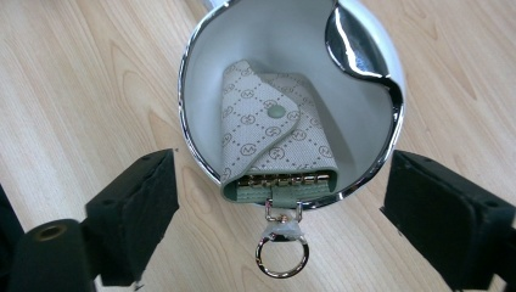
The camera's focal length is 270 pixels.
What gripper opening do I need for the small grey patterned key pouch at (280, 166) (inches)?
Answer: 2.3 in
